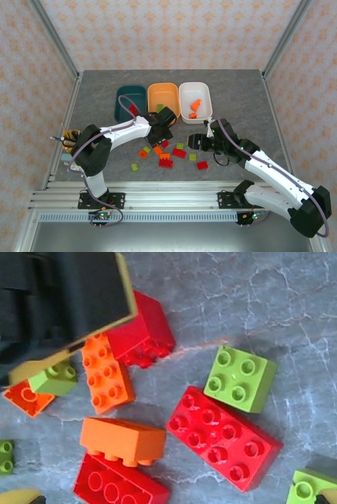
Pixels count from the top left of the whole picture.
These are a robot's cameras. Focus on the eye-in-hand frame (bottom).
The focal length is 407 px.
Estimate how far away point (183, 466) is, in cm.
26.5
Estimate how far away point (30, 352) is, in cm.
17.0
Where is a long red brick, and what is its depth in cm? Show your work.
Location: (224, 437)
Edge pixels: (175, 409), (266, 469)
Size in pixels = sqrt((266 - 175)^2 + (469 - 409)^2) = 109 px
Real size ≈ 6.5 cm
Depth = focal length * real size / size in pixels = 407 * 6.5 / 109 = 24.3 cm
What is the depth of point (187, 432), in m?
0.247
